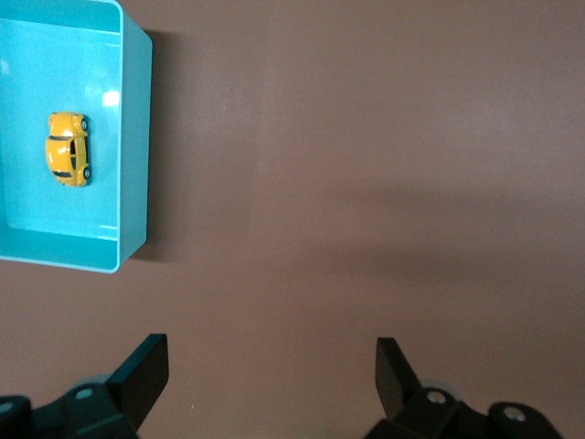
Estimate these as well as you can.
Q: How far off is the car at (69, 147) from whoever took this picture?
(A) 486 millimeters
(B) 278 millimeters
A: (A) 486 millimeters
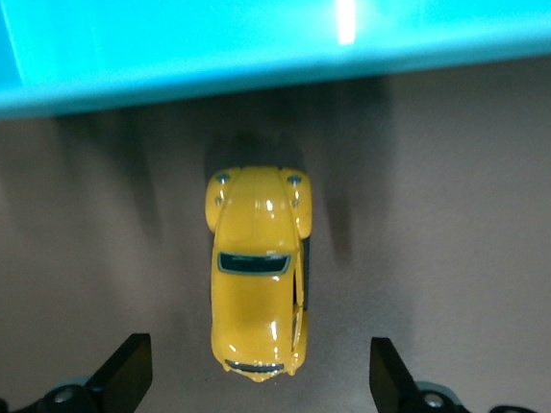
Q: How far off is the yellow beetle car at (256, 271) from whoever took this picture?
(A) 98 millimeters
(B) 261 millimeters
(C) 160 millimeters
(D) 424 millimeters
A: (C) 160 millimeters
